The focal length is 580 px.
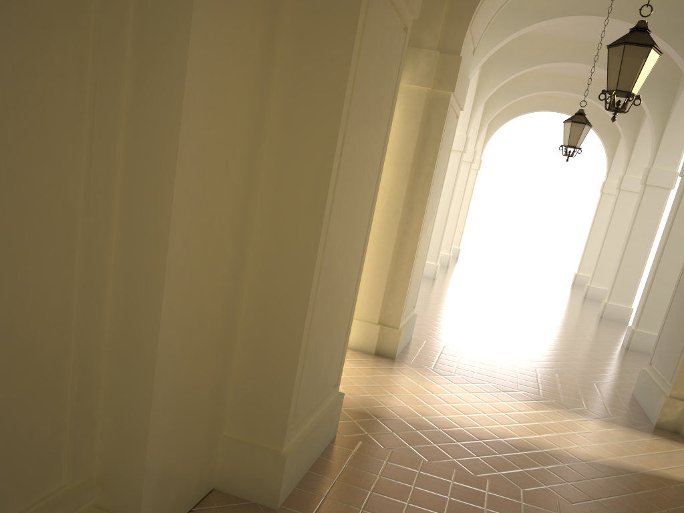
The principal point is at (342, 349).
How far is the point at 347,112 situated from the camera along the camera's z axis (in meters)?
3.60

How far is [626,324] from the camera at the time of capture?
51.3 ft

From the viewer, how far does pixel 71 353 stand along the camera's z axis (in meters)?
2.89

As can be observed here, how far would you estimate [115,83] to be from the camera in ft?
8.70

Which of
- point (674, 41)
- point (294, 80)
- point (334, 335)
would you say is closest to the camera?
point (294, 80)

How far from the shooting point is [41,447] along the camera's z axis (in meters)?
2.86

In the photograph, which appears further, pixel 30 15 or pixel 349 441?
pixel 349 441

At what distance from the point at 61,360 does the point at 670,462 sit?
630cm

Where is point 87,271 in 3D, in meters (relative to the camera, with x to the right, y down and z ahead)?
(-1.22, -0.37, 2.79)

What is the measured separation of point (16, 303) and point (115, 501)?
135 centimetres

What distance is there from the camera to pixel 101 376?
3113 mm

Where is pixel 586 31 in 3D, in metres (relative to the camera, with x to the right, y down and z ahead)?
(5.76, -7.50, 13.79)

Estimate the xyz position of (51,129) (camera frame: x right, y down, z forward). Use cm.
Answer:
(-120, -91, 242)

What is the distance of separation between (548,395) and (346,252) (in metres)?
4.81

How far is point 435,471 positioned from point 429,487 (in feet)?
1.04

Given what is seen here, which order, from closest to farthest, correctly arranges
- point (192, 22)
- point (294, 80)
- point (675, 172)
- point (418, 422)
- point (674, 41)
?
point (192, 22), point (294, 80), point (418, 422), point (674, 41), point (675, 172)

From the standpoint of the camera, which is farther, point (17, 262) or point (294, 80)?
point (294, 80)

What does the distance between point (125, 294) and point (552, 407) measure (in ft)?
20.0

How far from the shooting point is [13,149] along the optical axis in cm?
227

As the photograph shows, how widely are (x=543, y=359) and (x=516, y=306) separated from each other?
5124 mm

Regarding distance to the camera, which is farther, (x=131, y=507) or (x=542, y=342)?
(x=542, y=342)

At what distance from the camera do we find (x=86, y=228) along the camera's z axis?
272 cm

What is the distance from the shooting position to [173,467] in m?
3.53
